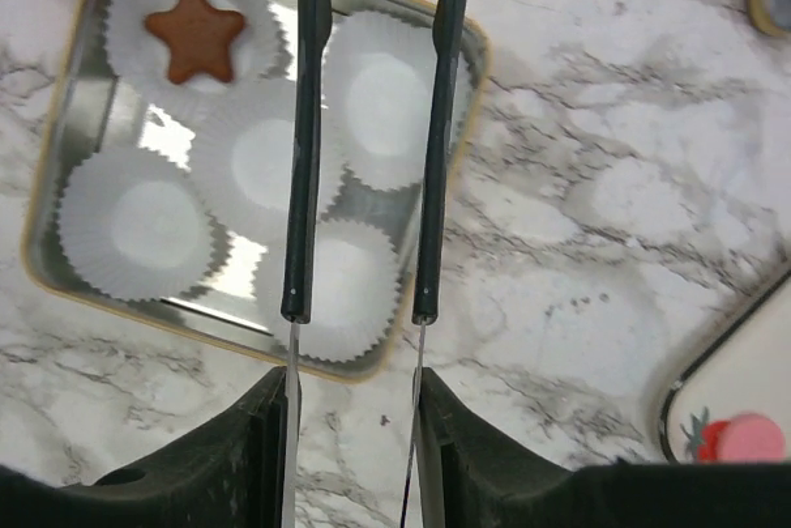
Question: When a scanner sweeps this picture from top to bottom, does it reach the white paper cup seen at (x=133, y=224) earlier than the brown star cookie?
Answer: No.

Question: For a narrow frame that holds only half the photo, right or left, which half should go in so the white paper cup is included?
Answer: Left.

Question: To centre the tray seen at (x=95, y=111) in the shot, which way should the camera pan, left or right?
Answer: Left.

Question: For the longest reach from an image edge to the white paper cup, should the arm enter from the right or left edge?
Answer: Right.

